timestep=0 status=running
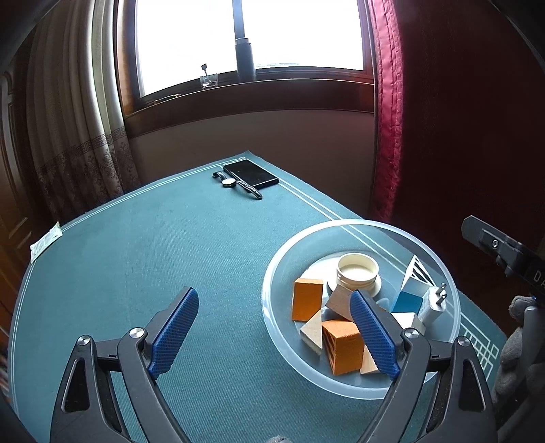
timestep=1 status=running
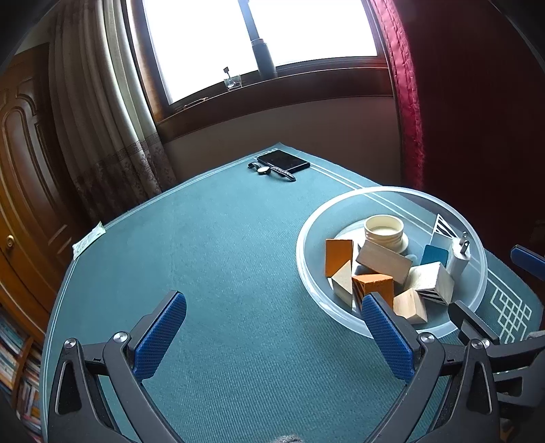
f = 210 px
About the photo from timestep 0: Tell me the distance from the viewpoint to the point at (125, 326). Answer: 7.6 inches
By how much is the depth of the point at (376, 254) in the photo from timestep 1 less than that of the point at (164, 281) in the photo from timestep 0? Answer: 2.1 inches
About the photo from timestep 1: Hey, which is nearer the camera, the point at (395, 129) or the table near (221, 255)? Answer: the table near (221, 255)
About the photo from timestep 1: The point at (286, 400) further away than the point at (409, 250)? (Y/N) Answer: N
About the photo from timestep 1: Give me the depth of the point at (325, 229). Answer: 10.5 inches
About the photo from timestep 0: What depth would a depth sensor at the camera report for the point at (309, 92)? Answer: 23.4 inches
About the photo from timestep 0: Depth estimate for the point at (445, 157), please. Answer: 15.0 inches
